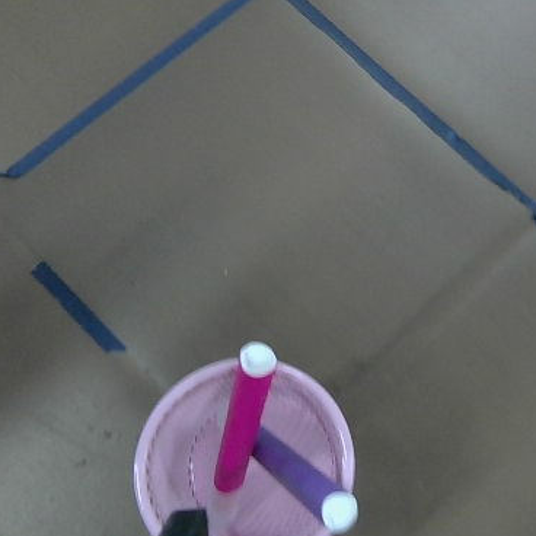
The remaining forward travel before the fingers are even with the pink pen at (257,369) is 113mm.
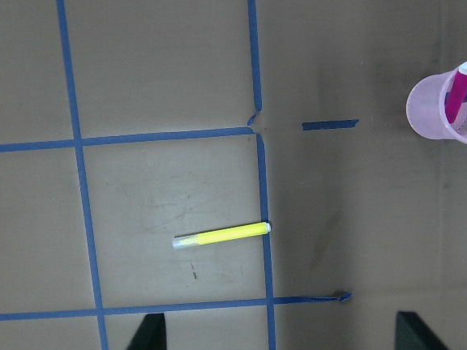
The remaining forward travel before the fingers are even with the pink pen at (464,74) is 227mm.
